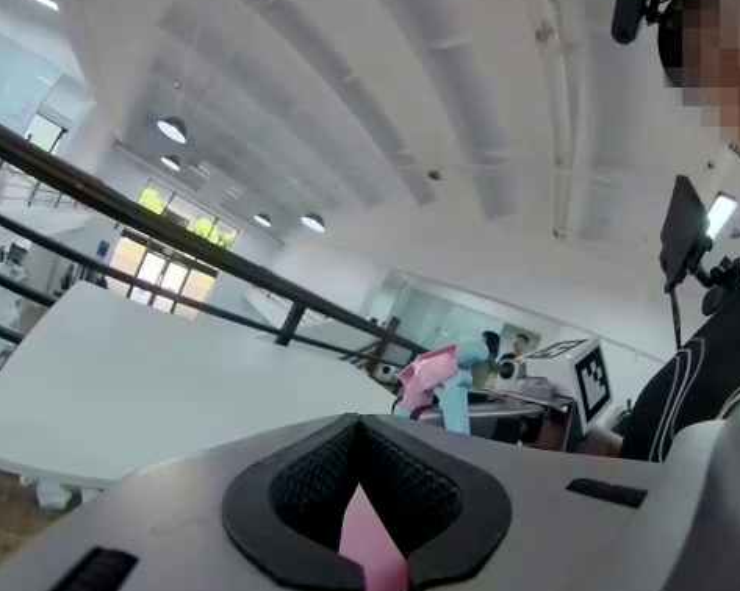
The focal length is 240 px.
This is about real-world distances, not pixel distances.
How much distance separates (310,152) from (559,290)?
5.356m

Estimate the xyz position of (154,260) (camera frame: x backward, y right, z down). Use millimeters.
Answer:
(-5323, -6281, -1079)

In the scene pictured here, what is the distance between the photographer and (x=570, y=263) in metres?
3.199

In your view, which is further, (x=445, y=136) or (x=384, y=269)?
(x=384, y=269)

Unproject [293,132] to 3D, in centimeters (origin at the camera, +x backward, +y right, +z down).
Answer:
(-392.5, -143.8, -319.5)

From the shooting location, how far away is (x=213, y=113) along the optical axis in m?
3.722

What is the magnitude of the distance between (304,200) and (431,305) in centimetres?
466.3

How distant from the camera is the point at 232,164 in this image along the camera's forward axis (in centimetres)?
541.4

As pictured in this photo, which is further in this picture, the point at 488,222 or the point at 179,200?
the point at 179,200

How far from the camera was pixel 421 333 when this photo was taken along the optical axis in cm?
606.3

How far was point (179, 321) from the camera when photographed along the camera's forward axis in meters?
0.670

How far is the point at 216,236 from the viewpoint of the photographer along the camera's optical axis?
6304mm

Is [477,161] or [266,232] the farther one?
[266,232]

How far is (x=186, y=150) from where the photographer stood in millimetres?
4669

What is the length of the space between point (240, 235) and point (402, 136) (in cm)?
548.0

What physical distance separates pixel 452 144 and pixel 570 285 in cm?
280.2

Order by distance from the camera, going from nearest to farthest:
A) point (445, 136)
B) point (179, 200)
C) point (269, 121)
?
point (445, 136)
point (269, 121)
point (179, 200)

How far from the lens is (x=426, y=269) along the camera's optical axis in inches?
182.53

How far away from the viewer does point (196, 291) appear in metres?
6.206

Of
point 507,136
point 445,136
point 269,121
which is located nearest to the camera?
point 507,136

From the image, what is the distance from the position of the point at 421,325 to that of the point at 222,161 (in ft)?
22.860

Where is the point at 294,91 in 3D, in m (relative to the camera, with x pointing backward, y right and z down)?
(-3.126, -1.192, -3.440)

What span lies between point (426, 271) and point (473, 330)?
2037 millimetres
